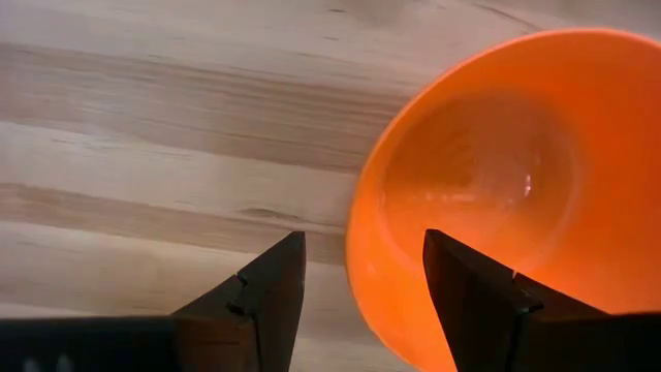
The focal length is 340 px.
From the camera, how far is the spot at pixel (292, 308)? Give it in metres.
0.085m
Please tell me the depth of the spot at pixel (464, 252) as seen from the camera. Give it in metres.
0.086m
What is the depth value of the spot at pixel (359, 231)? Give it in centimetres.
14.1cm
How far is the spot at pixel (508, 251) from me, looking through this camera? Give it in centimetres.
15.3cm
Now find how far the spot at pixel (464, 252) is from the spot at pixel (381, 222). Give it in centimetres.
6.3cm
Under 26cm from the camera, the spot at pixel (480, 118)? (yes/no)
yes
